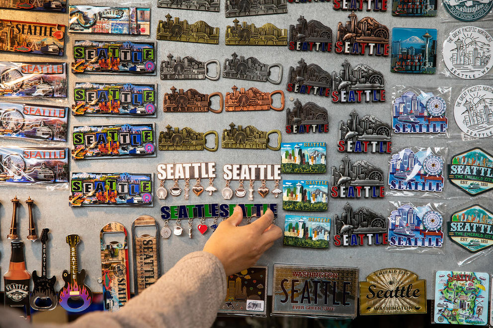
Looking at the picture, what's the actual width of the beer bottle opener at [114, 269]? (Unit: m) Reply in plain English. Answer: It's about 0.030 m across.
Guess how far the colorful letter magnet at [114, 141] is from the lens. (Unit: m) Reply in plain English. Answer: 0.511 m.
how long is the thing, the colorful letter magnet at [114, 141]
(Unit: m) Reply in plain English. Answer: around 0.097 m
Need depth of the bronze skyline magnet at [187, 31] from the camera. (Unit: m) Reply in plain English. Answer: The camera is 0.504 m from the bronze skyline magnet at [187, 31].
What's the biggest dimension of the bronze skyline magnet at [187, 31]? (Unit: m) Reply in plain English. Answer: Roughly 0.071 m.
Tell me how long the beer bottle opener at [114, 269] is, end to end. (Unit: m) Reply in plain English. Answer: close to 0.104 m
